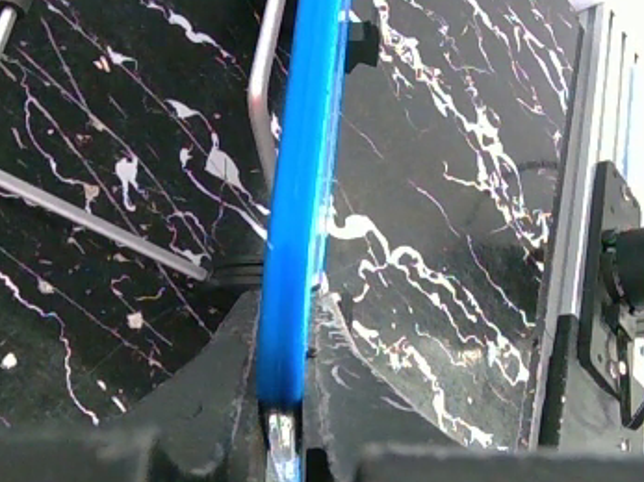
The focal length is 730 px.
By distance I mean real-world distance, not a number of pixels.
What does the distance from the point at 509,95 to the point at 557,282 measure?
140 millimetres

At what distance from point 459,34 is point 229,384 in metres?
0.440

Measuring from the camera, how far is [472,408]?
1.344ft

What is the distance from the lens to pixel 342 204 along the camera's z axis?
0.362 m

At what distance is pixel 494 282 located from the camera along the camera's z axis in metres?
0.457

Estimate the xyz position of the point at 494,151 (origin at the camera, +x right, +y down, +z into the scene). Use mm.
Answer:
(116, -61, 494)

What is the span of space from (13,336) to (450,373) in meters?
0.246

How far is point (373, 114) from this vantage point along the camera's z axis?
399 mm

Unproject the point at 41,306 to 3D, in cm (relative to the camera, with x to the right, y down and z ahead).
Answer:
(-9.3, 2.2, 23.6)

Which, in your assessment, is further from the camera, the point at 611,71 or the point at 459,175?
the point at 611,71

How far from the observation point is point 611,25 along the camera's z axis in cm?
74.6

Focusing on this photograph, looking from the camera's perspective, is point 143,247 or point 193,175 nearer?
point 143,247

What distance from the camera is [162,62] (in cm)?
29.5

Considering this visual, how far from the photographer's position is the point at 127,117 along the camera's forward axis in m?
0.277

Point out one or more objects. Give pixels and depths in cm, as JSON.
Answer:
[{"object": "board", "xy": [314, 99], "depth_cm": 9.7}]

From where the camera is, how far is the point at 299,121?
97mm

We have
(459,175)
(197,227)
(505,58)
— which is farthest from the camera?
(505,58)

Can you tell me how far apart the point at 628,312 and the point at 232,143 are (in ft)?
1.247
